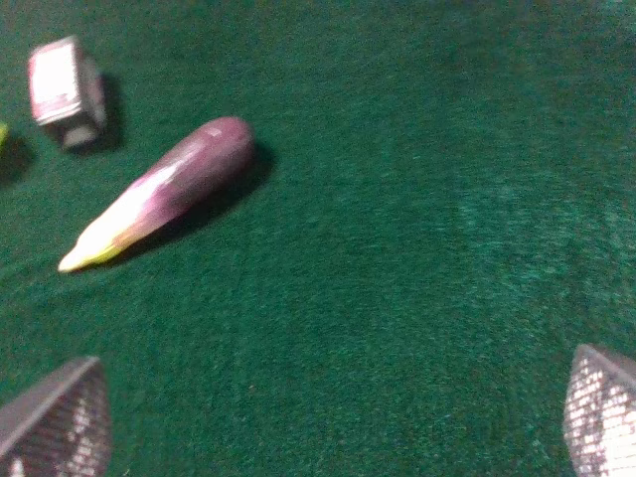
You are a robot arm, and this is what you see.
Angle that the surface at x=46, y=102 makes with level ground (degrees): 9
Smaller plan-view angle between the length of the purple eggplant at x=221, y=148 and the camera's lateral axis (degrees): 42
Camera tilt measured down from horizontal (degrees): 63
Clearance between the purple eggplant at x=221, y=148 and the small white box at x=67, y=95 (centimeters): 8.3
